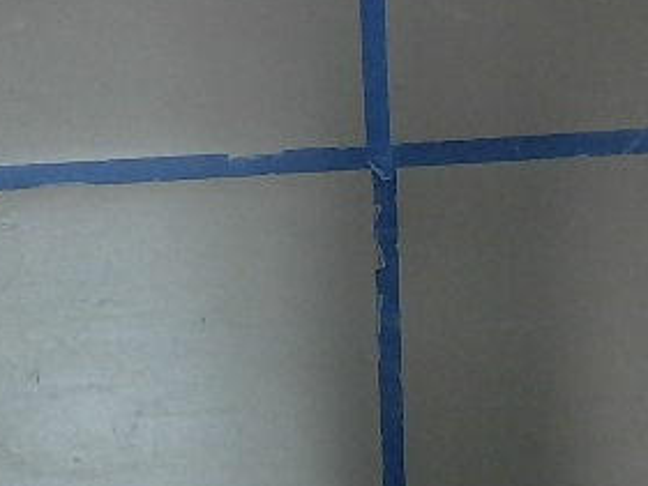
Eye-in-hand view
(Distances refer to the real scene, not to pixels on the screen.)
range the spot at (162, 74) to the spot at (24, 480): 18 cm
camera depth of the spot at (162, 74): 44 cm
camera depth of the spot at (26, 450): 45 cm
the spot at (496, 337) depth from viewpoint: 46 cm
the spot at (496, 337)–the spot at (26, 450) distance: 21 cm
